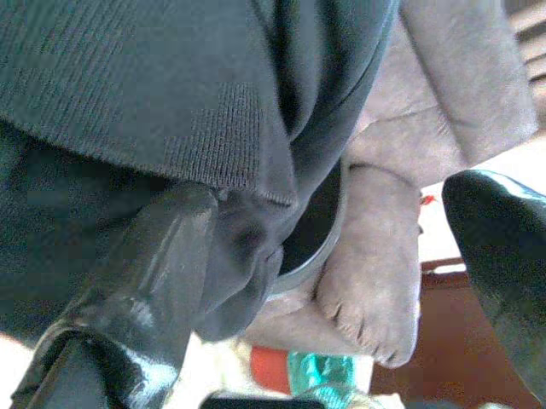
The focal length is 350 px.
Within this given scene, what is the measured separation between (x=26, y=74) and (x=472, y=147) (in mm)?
1074

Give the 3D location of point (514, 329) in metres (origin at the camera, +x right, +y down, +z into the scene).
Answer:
(0.050, 0.027, 0.071)

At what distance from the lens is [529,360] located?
67mm

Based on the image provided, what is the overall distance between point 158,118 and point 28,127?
0.027m

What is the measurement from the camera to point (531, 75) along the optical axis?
972mm

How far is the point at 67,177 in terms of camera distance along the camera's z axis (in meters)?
0.084

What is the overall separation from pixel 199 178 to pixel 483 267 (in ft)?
0.235

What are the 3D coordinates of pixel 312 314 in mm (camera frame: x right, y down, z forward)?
(92, 269, 804)

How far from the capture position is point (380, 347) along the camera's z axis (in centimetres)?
78.4

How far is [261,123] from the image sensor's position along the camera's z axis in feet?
0.322

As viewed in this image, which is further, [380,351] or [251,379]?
[251,379]

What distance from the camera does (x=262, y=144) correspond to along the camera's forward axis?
0.323 ft

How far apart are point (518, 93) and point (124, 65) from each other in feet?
3.593

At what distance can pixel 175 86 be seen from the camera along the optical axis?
85 mm

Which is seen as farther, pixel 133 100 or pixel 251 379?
pixel 251 379

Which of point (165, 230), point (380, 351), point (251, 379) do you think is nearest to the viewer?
point (165, 230)

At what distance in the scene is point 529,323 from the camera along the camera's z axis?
67 millimetres

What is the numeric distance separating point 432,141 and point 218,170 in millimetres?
972

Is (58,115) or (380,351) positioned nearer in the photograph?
(58,115)

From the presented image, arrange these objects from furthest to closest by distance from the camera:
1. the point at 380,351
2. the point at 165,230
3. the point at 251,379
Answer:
the point at 251,379, the point at 380,351, the point at 165,230

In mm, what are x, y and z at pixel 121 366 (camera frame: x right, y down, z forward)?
(-24, 26, 54)

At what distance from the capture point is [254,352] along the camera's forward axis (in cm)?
101.2
